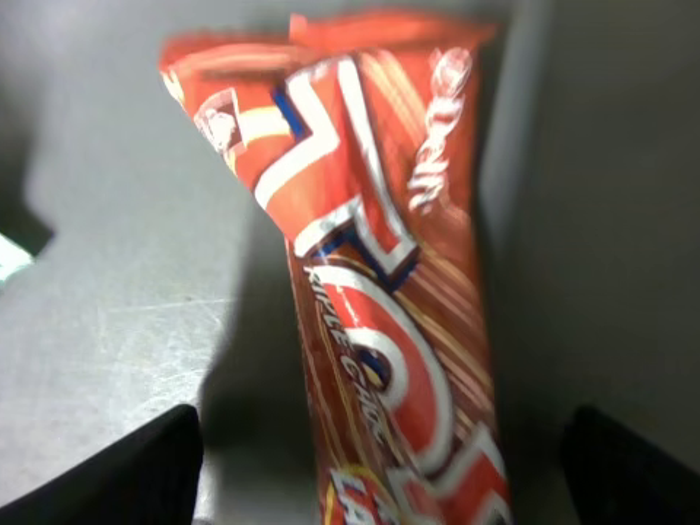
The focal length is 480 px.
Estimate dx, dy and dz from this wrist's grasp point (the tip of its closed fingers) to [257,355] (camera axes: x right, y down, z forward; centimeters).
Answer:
(-2.5, -1.5, 0.5)

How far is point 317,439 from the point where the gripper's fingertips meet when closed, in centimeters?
1.2

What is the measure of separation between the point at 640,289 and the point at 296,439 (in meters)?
0.08

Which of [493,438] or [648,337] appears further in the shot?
[648,337]

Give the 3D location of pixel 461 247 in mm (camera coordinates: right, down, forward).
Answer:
(19, -3, 79)

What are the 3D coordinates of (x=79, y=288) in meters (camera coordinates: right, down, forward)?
(-0.056, 0.005, 0.102)

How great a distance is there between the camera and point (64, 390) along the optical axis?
0.10 meters

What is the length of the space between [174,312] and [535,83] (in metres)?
0.09

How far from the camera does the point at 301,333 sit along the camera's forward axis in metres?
0.09

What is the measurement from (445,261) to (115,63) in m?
0.08

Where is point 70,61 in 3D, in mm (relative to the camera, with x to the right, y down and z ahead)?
(-56, -40, 98)

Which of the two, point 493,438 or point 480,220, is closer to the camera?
point 493,438

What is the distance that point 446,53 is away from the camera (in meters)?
0.07

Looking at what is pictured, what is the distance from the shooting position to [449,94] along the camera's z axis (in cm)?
7.6

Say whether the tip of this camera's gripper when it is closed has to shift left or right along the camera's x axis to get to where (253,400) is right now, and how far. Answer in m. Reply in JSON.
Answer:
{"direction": "left", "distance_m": 0.026}

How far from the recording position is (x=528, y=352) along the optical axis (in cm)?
9.7

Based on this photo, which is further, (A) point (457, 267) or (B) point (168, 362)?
(B) point (168, 362)

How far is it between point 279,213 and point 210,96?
21mm

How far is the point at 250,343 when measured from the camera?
100 mm

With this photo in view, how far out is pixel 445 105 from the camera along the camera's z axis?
0.08m

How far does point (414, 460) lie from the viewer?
7.0 cm

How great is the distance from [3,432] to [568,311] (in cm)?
12.3

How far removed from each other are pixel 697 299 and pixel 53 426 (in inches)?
5.48

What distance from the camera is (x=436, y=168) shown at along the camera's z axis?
7.7cm
